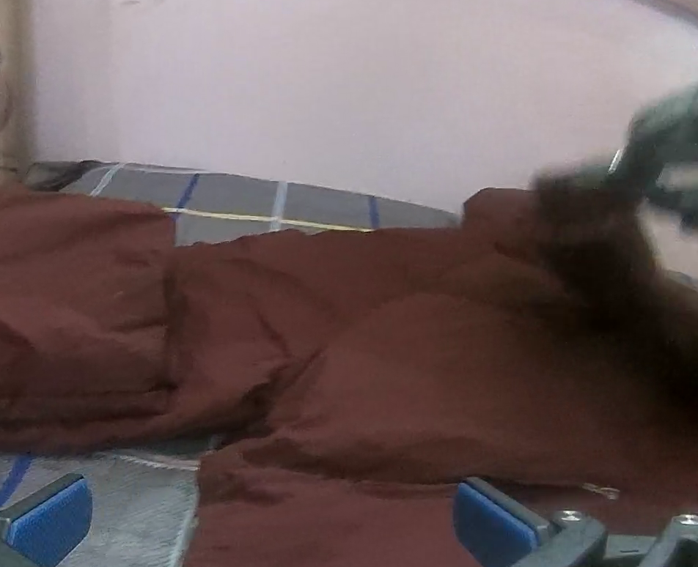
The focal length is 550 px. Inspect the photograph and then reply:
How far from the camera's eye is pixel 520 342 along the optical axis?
379 millimetres

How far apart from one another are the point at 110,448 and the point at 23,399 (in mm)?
55

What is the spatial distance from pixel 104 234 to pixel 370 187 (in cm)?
40.6

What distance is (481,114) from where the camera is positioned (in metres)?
0.616

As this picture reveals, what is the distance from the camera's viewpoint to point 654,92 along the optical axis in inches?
23.04

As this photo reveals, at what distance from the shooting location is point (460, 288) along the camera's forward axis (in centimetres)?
42.7

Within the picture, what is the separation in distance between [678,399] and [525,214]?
9.82 inches

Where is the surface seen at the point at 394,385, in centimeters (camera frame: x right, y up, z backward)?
(2.6, -5.7, -30.4)

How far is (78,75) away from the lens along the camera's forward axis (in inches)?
23.60

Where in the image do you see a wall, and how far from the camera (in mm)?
[281, 67], 599 mm

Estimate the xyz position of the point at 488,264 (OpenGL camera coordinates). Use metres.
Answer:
(0.123, 0.019, -0.470)

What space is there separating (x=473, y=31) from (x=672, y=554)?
1.978ft

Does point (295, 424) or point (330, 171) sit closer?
point (295, 424)

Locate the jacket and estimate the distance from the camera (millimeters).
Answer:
[355,360], 319 millimeters

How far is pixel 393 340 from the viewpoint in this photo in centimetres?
34.7

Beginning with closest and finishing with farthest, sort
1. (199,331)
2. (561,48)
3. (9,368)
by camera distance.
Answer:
(9,368) < (199,331) < (561,48)

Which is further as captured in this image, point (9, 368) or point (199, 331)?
point (199, 331)

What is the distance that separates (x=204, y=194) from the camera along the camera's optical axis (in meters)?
0.583

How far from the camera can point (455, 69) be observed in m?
0.592
